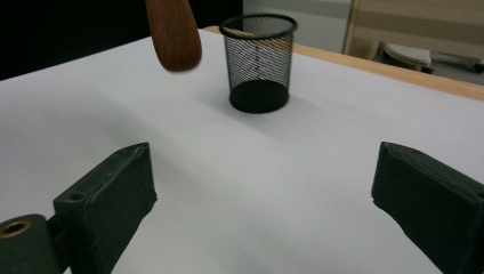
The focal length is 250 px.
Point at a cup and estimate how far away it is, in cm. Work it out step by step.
Position in the image: (259, 63)
Opposite edges: (227, 63), (290, 63)
Size in pixels = 290 − 227 = 63 px
True size ≈ 7.4 cm
Distance = focal length × true size ÷ size in pixels = 250 × 7.4 ÷ 63 = 29.4 cm
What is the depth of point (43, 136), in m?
0.304
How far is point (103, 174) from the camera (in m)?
0.068
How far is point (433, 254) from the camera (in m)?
0.072
